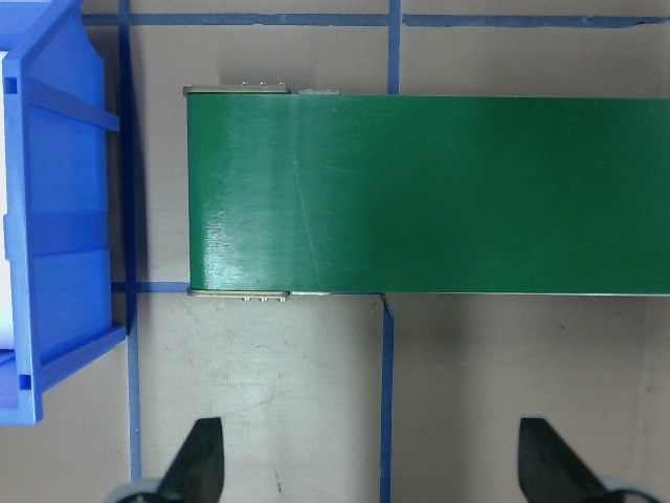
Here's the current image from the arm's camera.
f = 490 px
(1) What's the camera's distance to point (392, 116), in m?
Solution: 0.367 m or so.
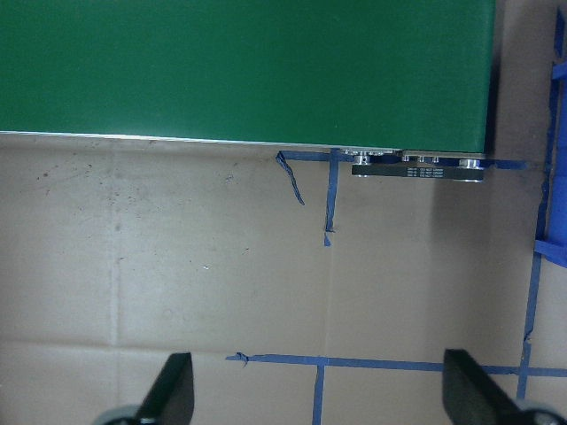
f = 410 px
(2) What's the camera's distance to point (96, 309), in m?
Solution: 0.488 m or so.
